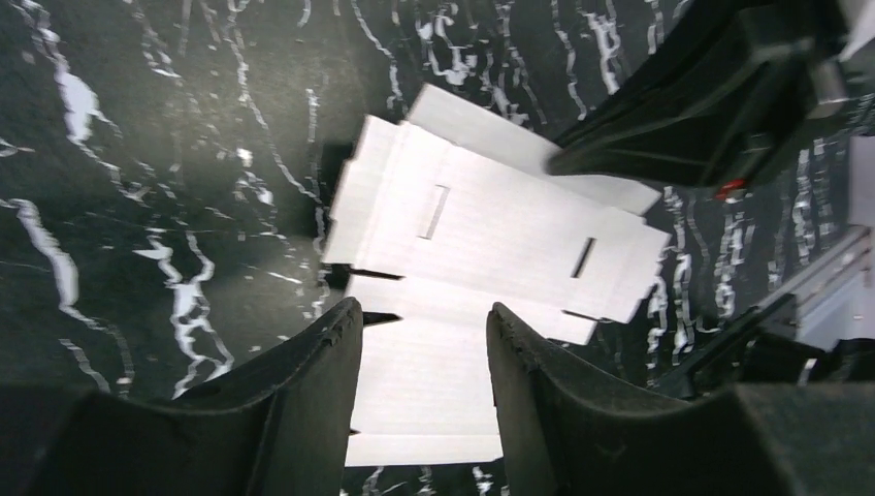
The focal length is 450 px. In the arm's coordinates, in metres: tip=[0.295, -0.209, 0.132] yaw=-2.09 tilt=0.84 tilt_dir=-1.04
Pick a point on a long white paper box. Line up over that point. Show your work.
Long white paper box: at (490, 233)
Going straight down, the gripper lands at: (331, 256)
Error right in the picture ≈ 0.094 m
Error up in the picture ≈ 0.007 m
Picture right, in the arm's axes = (cos(yaw), sin(yaw)) = (cos(-2.09), sin(-2.09)) = (-0.496, -0.868)
Picture up, in the arm's axes = (-sin(yaw), cos(yaw)) = (0.868, -0.496)
Move = error right * picture right + error up * picture up = 0.094 * (-0.496, -0.868) + 0.007 * (0.868, -0.496) = (-0.041, -0.085) m
New position = tip + move = (0.295, -0.209) + (-0.041, -0.085) = (0.254, -0.294) m
Length of the move = sqrt((-0.041)^2 + (-0.085)^2) = 0.094 m
Lined up before moving (within 0.02 m)? 0.094 >= 0.02, so no
